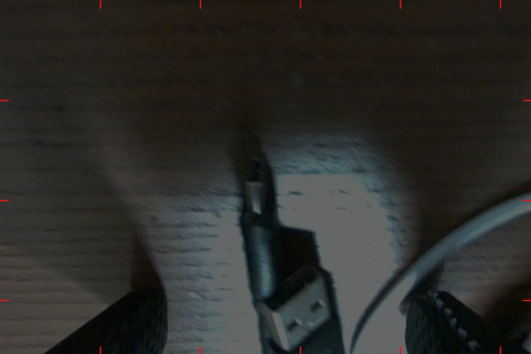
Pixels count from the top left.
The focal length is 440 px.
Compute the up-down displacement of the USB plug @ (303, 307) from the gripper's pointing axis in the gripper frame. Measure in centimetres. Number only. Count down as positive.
-0.7
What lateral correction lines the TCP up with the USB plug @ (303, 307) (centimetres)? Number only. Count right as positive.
0.4
